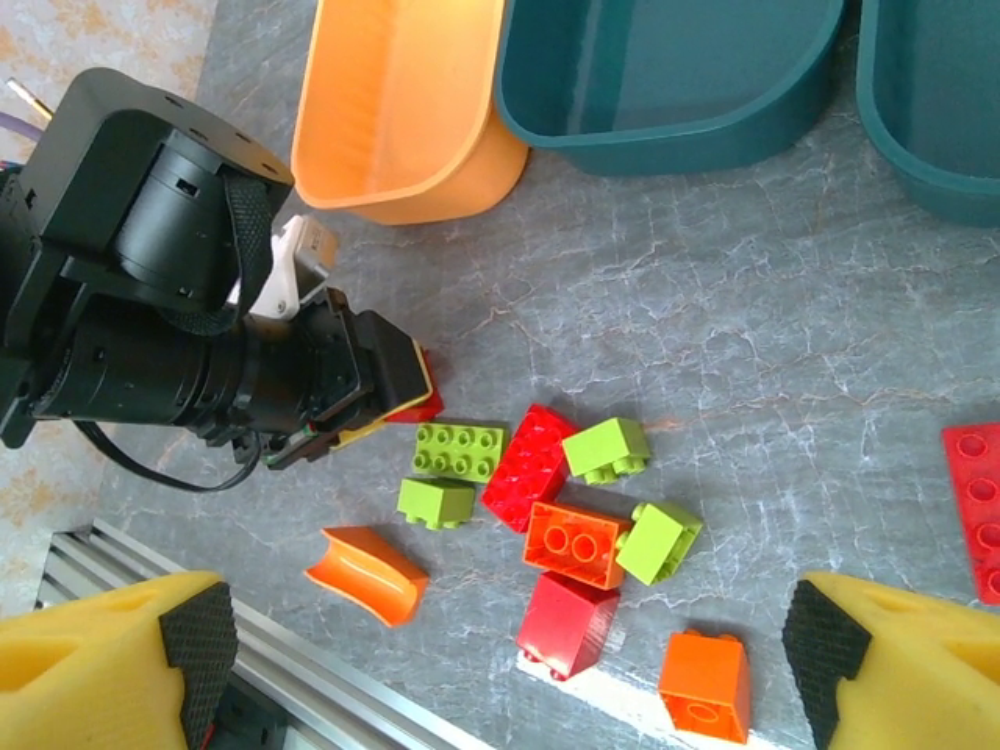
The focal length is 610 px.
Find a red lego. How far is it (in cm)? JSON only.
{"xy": [533, 469], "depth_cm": 32.2}
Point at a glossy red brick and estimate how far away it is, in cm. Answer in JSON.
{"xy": [971, 446], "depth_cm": 22.6}
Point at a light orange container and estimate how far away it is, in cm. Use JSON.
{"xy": [403, 141], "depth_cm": 44.4}
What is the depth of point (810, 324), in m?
0.279
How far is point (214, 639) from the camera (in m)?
0.088
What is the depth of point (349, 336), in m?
0.291
